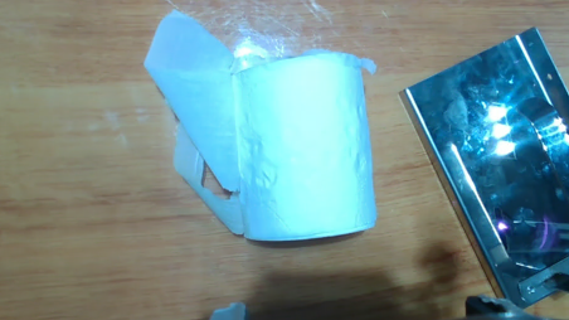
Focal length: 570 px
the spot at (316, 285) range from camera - 42.7 centimetres
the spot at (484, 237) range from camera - 42.2 centimetres
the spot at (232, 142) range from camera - 36.4 centimetres
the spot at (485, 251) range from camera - 42.2 centimetres
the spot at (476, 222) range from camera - 42.2 centimetres
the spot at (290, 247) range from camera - 42.6 centimetres
